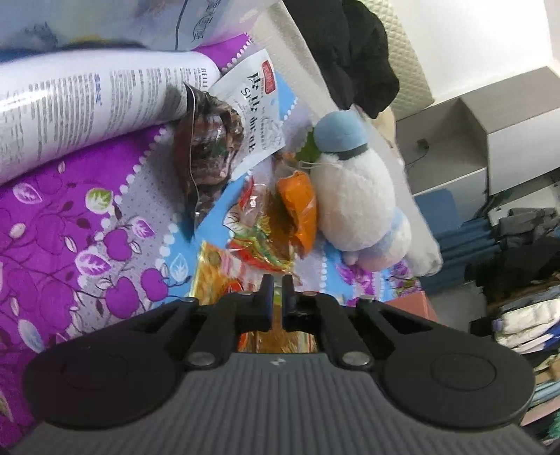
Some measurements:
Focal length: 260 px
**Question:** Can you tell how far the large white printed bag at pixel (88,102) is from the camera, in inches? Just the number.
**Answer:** 3.6

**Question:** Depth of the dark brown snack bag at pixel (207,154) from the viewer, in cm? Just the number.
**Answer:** 16.6

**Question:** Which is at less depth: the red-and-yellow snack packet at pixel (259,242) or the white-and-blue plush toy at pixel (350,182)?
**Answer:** red-and-yellow snack packet

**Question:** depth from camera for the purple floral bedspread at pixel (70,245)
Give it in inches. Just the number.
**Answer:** 4.1

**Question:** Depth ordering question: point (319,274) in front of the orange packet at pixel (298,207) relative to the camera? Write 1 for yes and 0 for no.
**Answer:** 0

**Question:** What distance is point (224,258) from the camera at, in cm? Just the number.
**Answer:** 19.8

